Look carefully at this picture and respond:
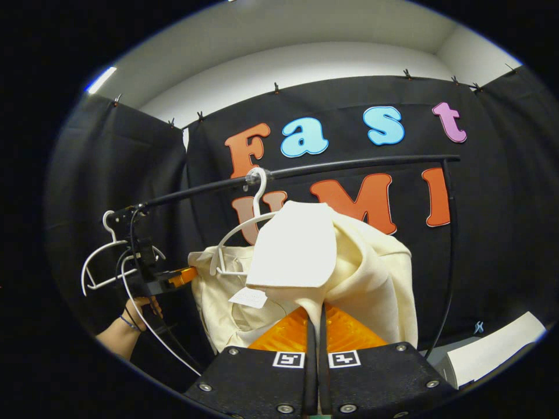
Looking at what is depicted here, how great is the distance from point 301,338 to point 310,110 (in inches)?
41.88

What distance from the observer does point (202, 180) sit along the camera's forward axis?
1054 millimetres

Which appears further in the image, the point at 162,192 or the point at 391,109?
the point at 162,192

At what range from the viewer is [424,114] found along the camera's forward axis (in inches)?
25.56

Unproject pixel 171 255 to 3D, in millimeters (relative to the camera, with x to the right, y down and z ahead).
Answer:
(-695, 311, 1001)

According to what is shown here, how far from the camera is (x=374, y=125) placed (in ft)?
2.471

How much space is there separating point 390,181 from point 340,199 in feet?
0.869

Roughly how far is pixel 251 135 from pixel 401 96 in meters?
0.905

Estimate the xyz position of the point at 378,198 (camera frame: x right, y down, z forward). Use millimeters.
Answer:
(460, -60, 778)

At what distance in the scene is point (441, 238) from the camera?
66.8 centimetres

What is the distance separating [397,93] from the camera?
69.2cm

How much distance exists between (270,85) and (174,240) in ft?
4.146

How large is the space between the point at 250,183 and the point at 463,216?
1036 mm

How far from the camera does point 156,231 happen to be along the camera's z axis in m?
0.986

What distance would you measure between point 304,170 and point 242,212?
2.353 feet

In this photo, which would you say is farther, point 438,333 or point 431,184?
point 431,184

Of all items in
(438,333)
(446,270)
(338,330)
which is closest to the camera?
(338,330)

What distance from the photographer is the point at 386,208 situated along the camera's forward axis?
2.520 feet

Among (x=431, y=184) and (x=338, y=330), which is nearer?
(x=338, y=330)

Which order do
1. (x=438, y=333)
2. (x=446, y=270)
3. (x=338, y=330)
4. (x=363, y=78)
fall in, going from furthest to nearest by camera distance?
(x=363, y=78) → (x=446, y=270) → (x=438, y=333) → (x=338, y=330)

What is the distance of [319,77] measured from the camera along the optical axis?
879 millimetres

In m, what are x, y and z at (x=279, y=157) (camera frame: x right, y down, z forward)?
(-0.005, -0.305, 0.931)

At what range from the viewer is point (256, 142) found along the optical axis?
0.974m
